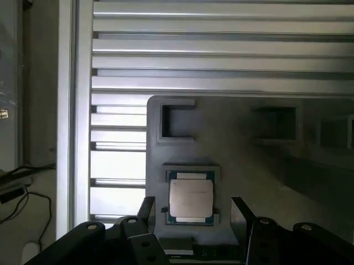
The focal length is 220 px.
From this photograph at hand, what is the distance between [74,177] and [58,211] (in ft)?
0.127

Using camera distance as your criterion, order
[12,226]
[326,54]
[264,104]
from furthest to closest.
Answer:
[12,226] → [326,54] → [264,104]

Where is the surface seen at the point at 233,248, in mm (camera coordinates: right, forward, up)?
(57, 219, -116)

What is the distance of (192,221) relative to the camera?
8.26 inches

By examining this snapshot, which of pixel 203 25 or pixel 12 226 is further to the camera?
pixel 12 226

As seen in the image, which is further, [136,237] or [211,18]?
[211,18]

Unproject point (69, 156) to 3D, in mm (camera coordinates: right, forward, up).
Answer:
(-113, 230, -24)

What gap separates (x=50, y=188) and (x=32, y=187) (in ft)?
0.293

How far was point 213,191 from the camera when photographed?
21.4 cm

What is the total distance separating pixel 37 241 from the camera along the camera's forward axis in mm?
1064

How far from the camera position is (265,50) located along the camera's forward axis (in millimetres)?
224

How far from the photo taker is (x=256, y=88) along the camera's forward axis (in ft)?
0.738

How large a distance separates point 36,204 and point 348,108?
127.4 centimetres

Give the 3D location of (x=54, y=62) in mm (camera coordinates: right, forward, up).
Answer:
(-589, 1035, 351)

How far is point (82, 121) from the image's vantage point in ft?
0.755

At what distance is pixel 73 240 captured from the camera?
85 millimetres

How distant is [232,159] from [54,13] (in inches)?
47.33

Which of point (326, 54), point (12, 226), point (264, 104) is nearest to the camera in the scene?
point (264, 104)

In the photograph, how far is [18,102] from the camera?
3.087ft

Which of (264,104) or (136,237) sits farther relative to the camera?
(264,104)

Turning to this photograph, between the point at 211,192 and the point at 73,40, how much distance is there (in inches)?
8.33

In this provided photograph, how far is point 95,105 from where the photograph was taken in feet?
0.757

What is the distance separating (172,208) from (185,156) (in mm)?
52
